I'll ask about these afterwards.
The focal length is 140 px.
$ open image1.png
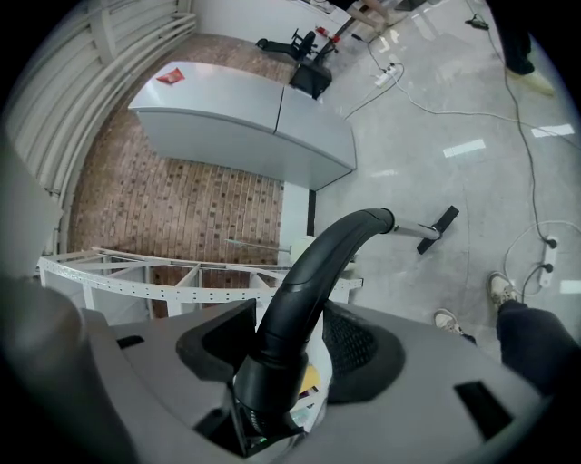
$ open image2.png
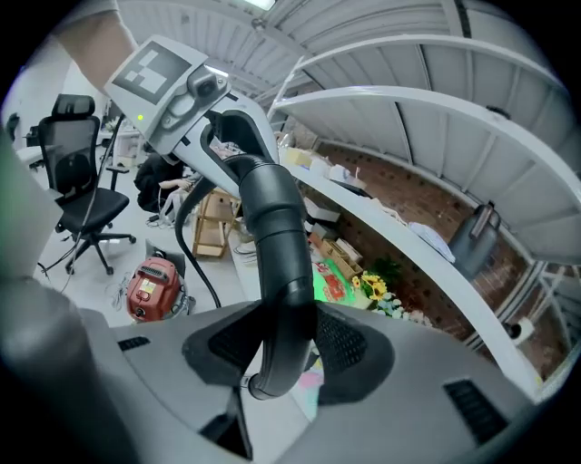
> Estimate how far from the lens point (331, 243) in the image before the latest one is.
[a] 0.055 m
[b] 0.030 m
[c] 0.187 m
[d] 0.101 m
d
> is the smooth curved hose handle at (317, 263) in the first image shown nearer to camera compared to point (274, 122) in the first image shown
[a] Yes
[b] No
a
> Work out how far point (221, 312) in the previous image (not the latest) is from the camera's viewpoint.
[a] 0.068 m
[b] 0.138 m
a
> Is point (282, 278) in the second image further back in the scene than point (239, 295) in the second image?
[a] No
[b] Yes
a
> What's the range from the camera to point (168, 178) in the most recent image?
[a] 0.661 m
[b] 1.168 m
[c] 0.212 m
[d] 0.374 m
b
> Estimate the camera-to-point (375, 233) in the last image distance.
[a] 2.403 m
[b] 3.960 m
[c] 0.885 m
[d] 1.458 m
c
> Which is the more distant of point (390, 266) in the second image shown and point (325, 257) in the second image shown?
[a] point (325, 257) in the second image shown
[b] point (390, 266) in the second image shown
a
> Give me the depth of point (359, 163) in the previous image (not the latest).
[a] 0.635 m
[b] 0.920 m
b
